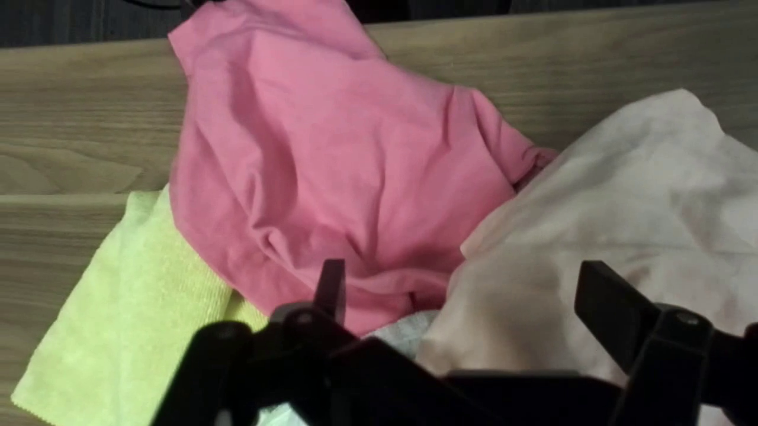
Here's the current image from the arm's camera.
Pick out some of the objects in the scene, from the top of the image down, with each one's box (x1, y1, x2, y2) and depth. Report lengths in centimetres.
1. pink cloth: [169, 0, 553, 334]; 23.8 cm
2. beige cloth: [418, 90, 758, 384]; 18.4 cm
3. yellow towel: [11, 187, 267, 426]; 28.0 cm
4. light gray cloth: [258, 311, 438, 426]; 21.4 cm

